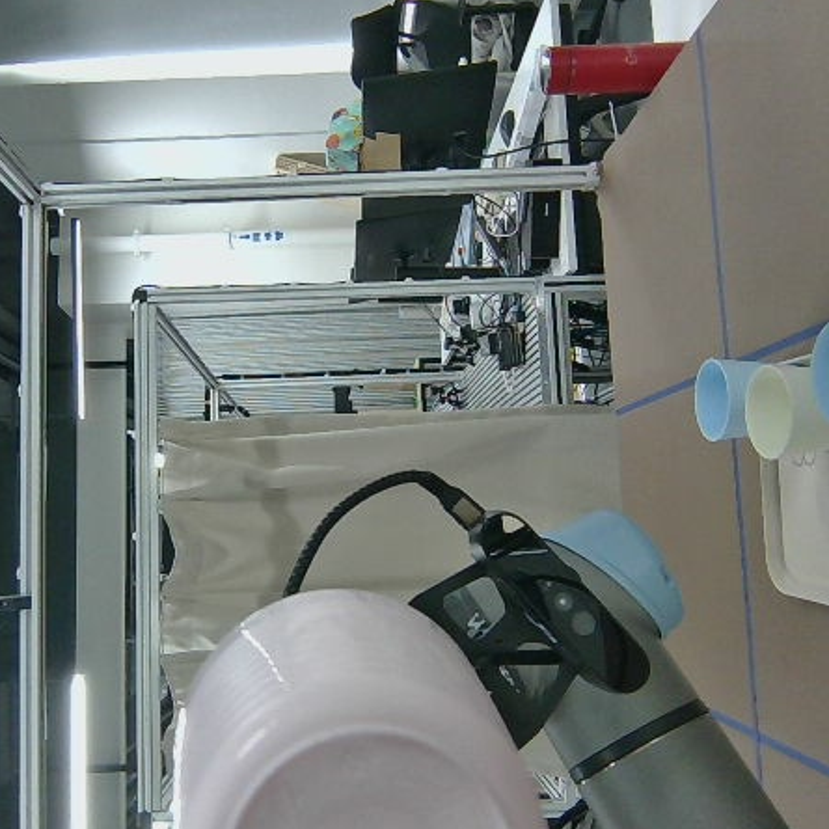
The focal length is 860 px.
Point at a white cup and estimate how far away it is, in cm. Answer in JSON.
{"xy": [347, 757], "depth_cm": 20.2}
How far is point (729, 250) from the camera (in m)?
0.94
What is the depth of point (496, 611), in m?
0.39
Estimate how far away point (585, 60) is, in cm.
120.1
